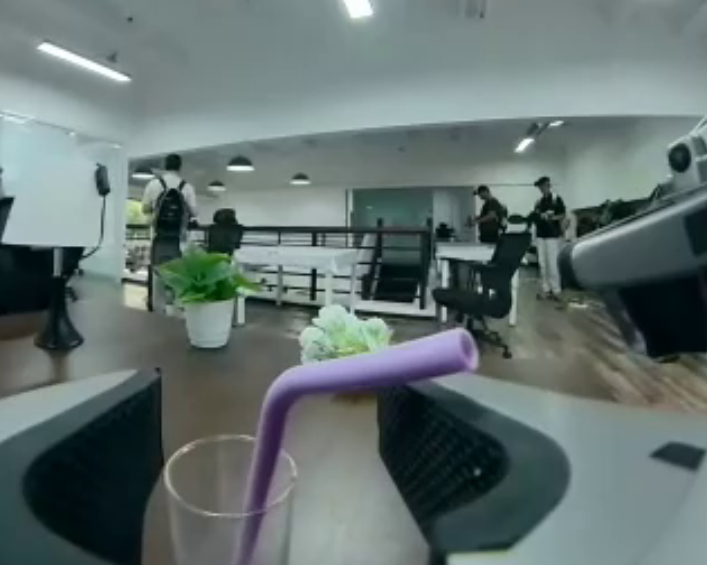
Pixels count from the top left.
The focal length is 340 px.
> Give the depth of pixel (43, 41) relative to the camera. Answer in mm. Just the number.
1826
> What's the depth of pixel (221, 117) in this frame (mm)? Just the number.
3755
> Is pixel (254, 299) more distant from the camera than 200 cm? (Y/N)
Y.
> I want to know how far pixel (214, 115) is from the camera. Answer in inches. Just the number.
148.4
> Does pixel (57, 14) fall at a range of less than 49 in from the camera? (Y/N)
N.
